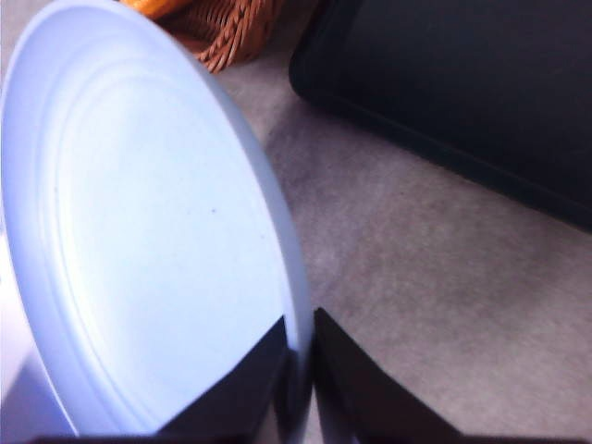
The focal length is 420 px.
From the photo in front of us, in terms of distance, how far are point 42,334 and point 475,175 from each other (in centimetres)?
24.5

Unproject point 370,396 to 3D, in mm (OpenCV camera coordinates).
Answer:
(12, 32, 75)

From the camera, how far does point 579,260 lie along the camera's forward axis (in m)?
0.215

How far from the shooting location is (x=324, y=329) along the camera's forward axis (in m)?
0.104

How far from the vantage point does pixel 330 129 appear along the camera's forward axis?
11.29 inches

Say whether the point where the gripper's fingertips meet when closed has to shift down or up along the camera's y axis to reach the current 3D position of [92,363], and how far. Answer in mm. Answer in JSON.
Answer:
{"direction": "down", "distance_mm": 39}

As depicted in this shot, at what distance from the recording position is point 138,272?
175 mm

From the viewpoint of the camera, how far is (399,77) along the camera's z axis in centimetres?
26.5

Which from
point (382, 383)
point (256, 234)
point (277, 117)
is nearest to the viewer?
point (382, 383)

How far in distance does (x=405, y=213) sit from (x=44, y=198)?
19.6 cm

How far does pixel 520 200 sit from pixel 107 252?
21.0cm

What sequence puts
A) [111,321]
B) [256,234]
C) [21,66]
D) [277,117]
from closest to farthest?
1. [256,234]
2. [21,66]
3. [111,321]
4. [277,117]

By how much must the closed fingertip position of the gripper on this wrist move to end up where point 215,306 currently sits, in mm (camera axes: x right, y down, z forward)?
(-31, 0, 20)

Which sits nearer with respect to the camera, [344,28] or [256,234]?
[256,234]

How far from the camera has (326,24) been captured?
0.292m

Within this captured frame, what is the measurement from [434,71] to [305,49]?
0.094m

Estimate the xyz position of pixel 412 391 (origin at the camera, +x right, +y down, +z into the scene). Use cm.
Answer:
(6.4, 10.0, 24.6)

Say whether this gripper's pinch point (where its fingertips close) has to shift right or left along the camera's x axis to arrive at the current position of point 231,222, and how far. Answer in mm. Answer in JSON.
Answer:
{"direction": "left", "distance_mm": 24}

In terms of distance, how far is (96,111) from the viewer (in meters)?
0.165

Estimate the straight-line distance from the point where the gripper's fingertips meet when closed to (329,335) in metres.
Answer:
0.023

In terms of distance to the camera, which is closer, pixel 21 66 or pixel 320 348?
pixel 320 348

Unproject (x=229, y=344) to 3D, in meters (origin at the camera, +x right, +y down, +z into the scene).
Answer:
(-0.025, 0.042, 0.140)

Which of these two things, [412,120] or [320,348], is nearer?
[320,348]

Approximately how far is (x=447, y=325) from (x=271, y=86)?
0.675ft

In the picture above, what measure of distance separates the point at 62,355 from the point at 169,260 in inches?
3.85

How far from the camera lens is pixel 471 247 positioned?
9.41 inches

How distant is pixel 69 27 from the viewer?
137mm
